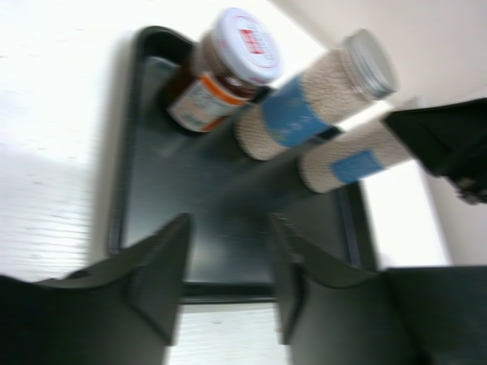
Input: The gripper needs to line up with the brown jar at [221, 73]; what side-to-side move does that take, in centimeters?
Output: 0.8 cm left
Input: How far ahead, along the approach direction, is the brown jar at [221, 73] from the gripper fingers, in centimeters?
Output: 11.9 cm
